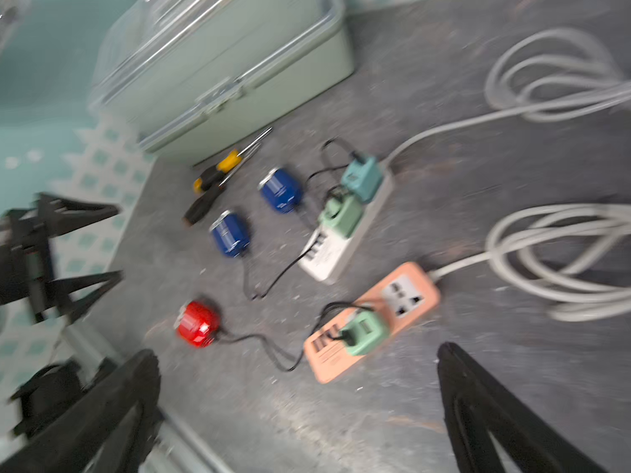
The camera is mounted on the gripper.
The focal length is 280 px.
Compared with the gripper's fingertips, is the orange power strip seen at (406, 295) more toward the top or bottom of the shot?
Top.
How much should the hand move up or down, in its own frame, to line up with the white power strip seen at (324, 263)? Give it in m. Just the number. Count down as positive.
0.13
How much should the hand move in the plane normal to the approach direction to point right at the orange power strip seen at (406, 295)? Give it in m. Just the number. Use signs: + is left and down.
-0.12, 0.12
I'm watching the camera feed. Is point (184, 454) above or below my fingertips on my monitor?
Below.
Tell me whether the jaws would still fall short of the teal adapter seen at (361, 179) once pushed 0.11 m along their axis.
Yes.
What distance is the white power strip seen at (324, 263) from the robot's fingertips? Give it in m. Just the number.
0.27
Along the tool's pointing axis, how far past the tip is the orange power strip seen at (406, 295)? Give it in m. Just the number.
0.17
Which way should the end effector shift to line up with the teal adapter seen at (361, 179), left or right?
right
